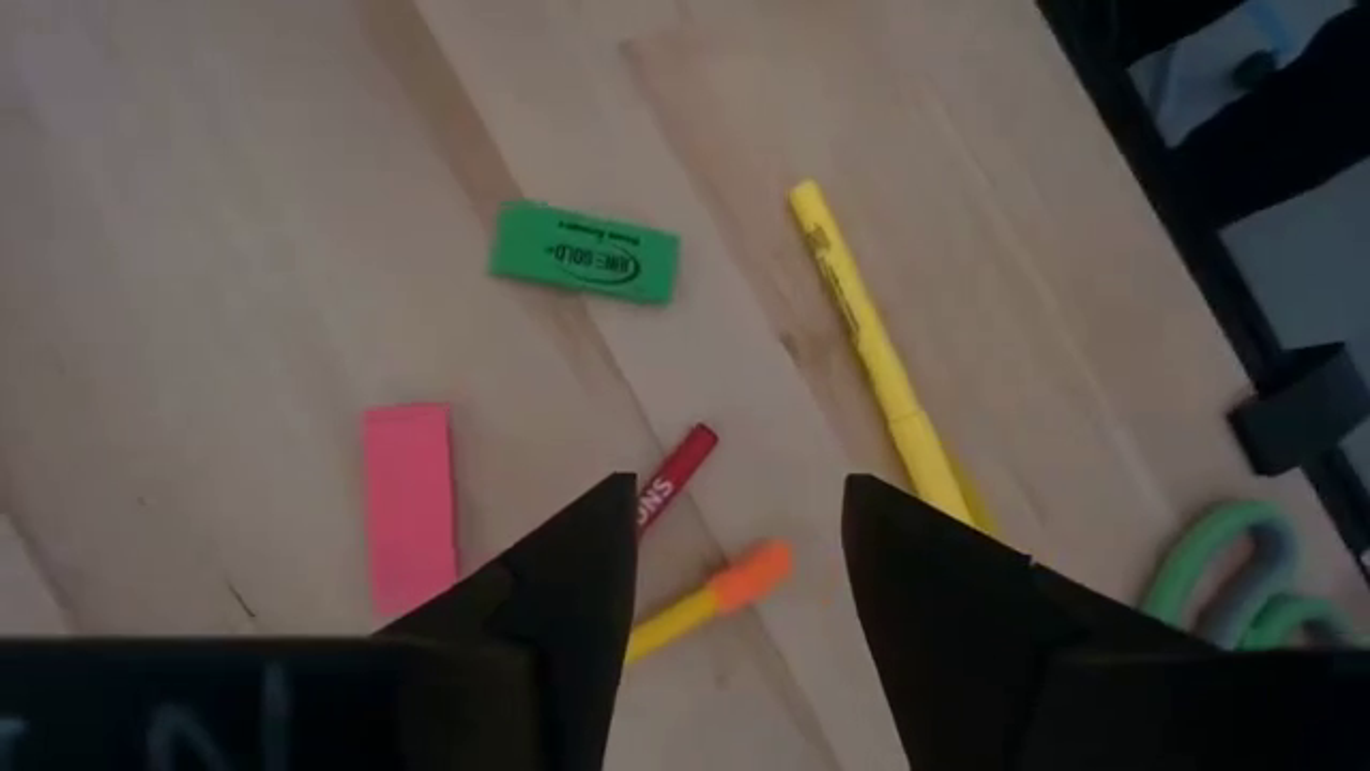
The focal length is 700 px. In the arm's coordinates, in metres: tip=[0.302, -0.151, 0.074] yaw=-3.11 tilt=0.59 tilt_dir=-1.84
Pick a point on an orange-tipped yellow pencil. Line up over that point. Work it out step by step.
Orange-tipped yellow pencil: pixel (701, 600)
Going straight down, the gripper lands at: (669, 524)
Error right in the picture ≈ 0.007 m
Error up in the picture ≈ -0.019 m
Picture right, in the arm's axes = (cos(yaw), sin(yaw)) = (cos(-3.11), sin(-3.11)) = (-1.000, -0.032)
Picture up, in the arm's axes = (-sin(yaw), cos(yaw)) = (0.032, -1.000)
Move = error right · picture right + error up · picture up = 0.007 · (-1.000, -0.032) + (-0.019) · (0.032, -1.000) = (-0.008, 0.019) m
New position = tip + move = (0.302, -0.151) + (-0.008, 0.019) = (0.294, -0.132) m
Length of the move = √((-0.008)² + 0.019²) = 0.021 m
Lined up before moving (within 0.02 m)? 0.021 ≥ 0.02, so no
